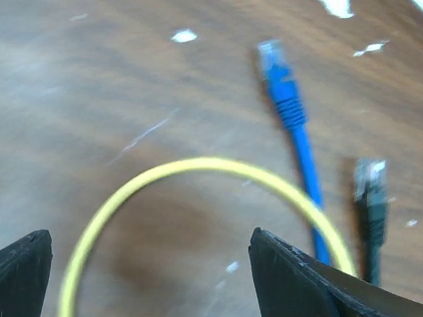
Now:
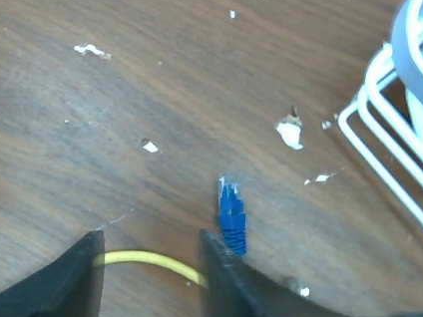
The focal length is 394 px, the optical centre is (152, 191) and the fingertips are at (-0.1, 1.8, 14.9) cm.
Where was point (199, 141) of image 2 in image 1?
[238, 22]
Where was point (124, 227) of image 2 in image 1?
[169, 132]
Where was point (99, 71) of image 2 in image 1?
out of view
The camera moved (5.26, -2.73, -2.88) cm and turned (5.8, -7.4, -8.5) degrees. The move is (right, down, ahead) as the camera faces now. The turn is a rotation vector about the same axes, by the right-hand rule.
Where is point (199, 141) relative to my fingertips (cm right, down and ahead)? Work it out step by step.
Match in image 1: (238, 22)
Lens distortion: small
With the camera's turn undone = (238, 22) rotated by (-5.8, 7.4, 8.5) degrees = (310, 80)
Parallax in x = 310 − 199 = 111 px
Pixels from centre = 310 − 152 = 158 px
Depth = (focal length × move right − pixels from centre × move ahead) ÷ parallax = (394 × 5.26 − 158 × (-2.88)) ÷ 111 = (2072.44 − (-455.04)) ÷ 111 = 2527.48 ÷ 111 = 22.8 cm
Right of the camera = (x − centre x) × depth ÷ focal length = (199 − 152) × 22.8 ÷ 394 = 2.7 cm
Down from the camera = (y − centre y) × depth ÷ focal length = (141 − 191) × 22.8 ÷ 394 = -2.9 cm
From the fingertips = (right, down, depth) − fingertips = (2.7, -2.9, 22.8) − (-0.1, 1.8, 14.9) = (2.8, -4.7, 7.9) cm
Between the fingers? no
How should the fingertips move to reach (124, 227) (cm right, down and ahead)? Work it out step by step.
Match in image 1: (169, 132)
Lens distortion: small
With the camera's turn undone = (169, 132) rotated by (-5.8, 7.4, 8.5) degrees = (226, 179)
Parallax in x = 226 − 124 = 102 px
Pixels from centre = 226 − 152 = 74 px
Depth = (focal length × move right − pixels from centre × move ahead) ÷ parallax = (394 × 5.26 − 74 × (-2.88)) ÷ 102 = (2072.44 − (-213.12)) ÷ 102 = 2285.56 ÷ 102 = 22.4 cm
Right of the camera = (x − centre x) × depth ÷ focal length = (124 − 152) × 22.4 ÷ 394 = -1.6 cm
Down from the camera = (y − centre y) × depth ÷ focal length = (227 − 191) × 22.4 ÷ 394 = 2.0 cm
From the fingertips = (right, down, depth) − fingertips = (-1.6, 2.0, 22.4) − (-0.1, 1.8, 14.9) = (-1.5, 0.2, 7.5) cm
Between the fingers? no
